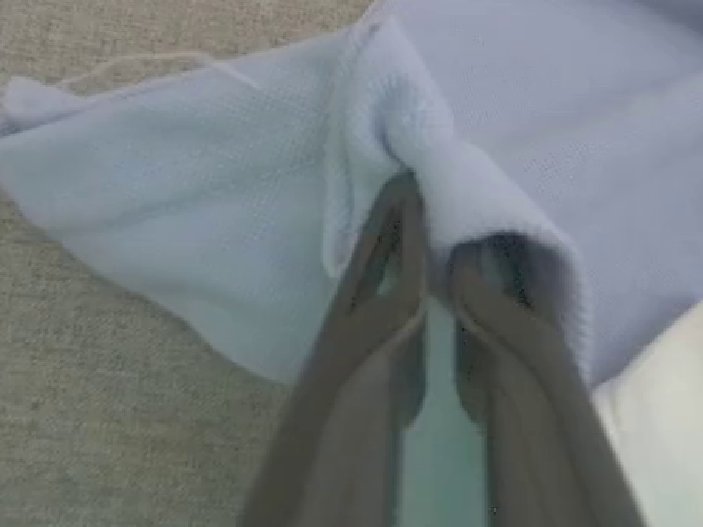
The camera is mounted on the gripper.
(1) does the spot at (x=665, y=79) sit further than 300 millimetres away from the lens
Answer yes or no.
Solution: no
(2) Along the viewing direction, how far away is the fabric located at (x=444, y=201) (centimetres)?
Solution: 9.4 centimetres or so.
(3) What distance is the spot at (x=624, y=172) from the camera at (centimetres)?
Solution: 18.5 centimetres, roughly.
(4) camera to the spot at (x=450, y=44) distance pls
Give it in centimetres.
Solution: Maybe 19.6 centimetres.
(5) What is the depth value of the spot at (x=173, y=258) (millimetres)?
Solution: The camera is 157 millimetres from the spot at (x=173, y=258).
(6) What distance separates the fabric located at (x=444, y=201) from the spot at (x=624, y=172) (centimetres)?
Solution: Estimated: 10.9 centimetres.
